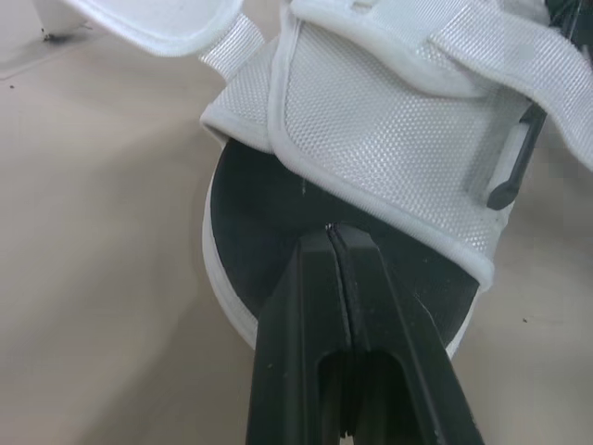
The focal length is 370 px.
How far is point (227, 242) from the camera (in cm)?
10.5
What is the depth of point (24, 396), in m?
0.088
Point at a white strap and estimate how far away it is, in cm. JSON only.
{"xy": [522, 55], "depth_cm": 10.5}
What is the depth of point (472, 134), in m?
0.110
